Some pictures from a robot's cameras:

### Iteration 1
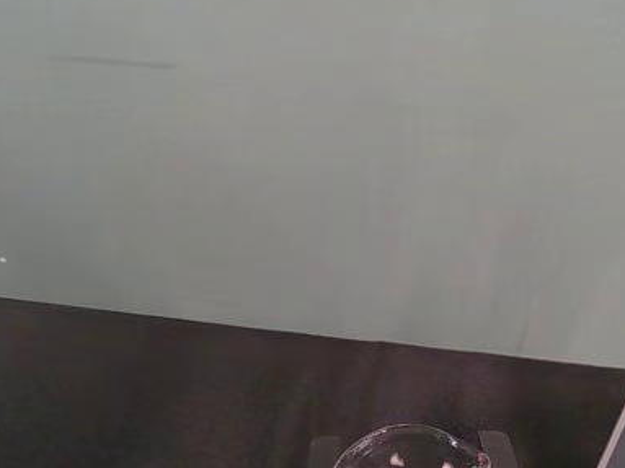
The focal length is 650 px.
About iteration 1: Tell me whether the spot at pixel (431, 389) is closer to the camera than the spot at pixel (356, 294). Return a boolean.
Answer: True
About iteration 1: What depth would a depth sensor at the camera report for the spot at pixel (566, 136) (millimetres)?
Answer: 606 mm.

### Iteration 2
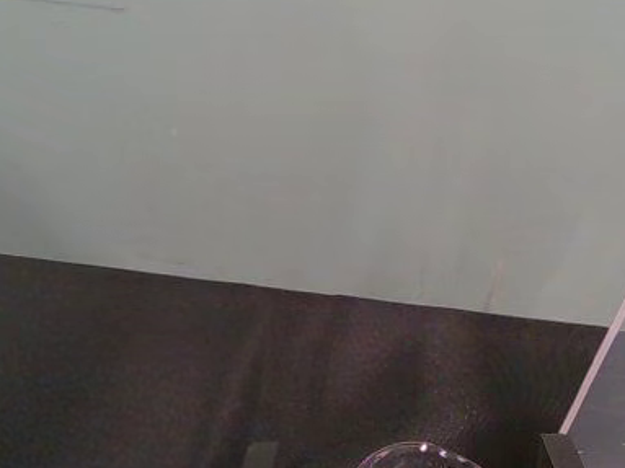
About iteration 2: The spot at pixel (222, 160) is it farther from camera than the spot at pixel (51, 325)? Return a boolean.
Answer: True
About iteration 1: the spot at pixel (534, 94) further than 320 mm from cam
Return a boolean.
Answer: True
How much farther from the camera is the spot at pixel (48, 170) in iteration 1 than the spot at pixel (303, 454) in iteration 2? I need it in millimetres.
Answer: 516 mm.
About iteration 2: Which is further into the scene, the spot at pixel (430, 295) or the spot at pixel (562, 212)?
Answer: The spot at pixel (430, 295).
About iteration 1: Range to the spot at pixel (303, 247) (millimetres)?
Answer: 752 mm.
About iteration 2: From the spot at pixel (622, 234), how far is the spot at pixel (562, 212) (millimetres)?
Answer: 76 mm.
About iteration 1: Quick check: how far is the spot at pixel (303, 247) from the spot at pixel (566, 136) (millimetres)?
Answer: 316 mm.
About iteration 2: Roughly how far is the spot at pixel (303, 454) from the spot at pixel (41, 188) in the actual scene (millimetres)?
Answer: 625 mm.
